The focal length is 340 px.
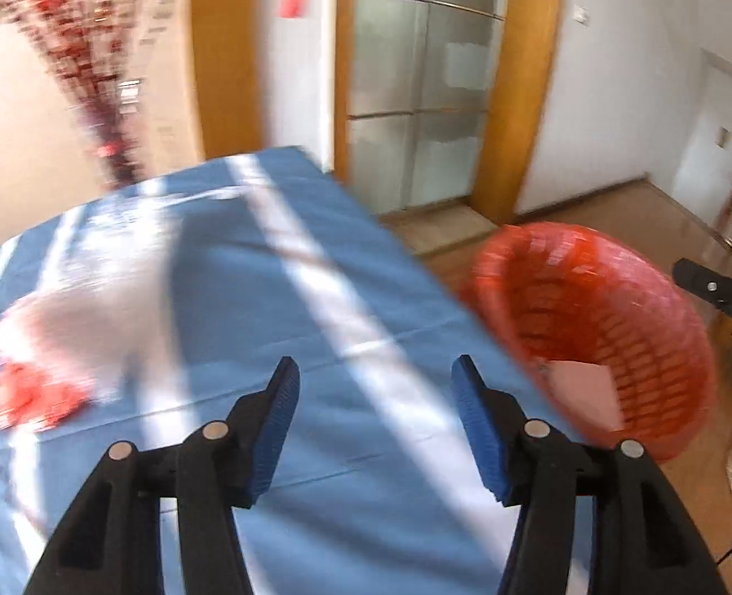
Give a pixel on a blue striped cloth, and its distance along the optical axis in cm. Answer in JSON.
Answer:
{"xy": [279, 274], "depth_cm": 25.7}

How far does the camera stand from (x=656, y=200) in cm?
235.3

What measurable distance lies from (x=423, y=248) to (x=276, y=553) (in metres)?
1.488

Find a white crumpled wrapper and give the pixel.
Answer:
[74, 319]

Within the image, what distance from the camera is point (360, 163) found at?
4.422ft

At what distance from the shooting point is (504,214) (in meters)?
1.630

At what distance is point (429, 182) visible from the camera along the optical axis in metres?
1.609

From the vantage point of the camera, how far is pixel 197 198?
13.53 inches

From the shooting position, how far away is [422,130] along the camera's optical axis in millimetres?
1373

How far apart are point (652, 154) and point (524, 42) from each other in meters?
2.565

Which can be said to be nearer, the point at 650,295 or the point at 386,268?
the point at 386,268

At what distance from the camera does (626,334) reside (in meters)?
0.345

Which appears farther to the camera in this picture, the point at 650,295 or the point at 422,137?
the point at 422,137

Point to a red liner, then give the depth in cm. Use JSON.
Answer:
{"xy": [590, 302], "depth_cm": 37.5}

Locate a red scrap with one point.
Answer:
[29,402]

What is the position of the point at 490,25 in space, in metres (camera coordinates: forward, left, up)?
(1.110, -0.559, 1.236)

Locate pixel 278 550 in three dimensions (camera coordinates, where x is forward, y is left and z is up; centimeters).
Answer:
(12.2, 4.1, -11.8)

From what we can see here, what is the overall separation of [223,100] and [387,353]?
2.466 feet

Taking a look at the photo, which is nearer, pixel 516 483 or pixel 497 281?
pixel 516 483

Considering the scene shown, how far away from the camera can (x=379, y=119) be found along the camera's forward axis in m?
1.239

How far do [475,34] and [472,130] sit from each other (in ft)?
1.659
